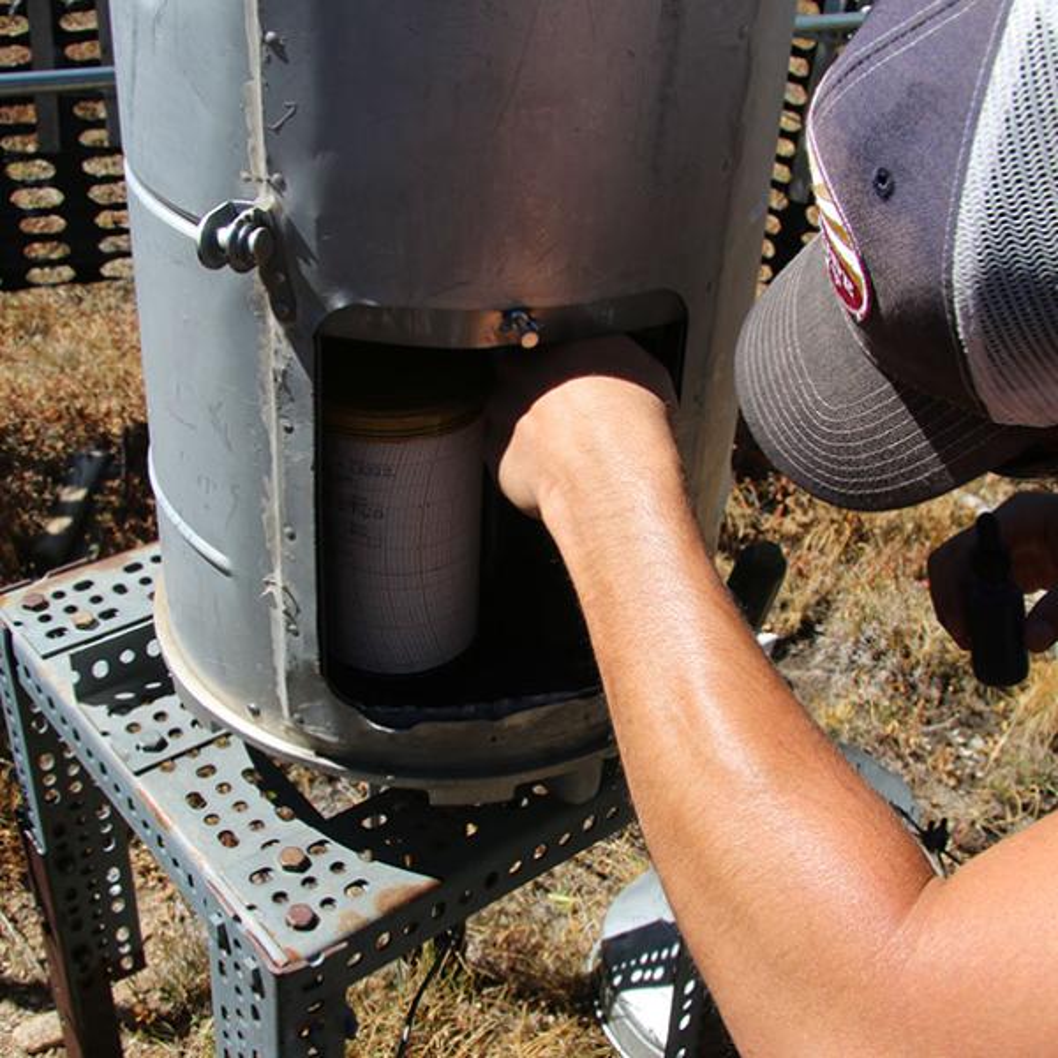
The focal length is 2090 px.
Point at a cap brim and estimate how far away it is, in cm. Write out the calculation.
Position in the image: (852, 406)
Endpoints: (746, 321), (954, 487)
Size in pixels = √((954 − 746)² + (487 − 321)²) = 266 px
Physical size ≈ 13.3 cm
Distance = focal length × physical size / size in pixels = 2090 × 13.3 / 266 = 104.5 cm
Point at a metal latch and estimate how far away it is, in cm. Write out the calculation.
Position in the image: (235, 237)
Endpoints: (198, 242), (272, 231)
Size in pixels = √((272 − 198)² + (242 − 231)²) = 75 px
Physical size ≈ 3.6 cm
Distance = focal length × physical size / size in pixels = 2090 × 3.6 / 75 = 100.3 cm
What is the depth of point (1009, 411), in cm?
94.2
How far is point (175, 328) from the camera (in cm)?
108.8
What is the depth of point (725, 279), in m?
1.10
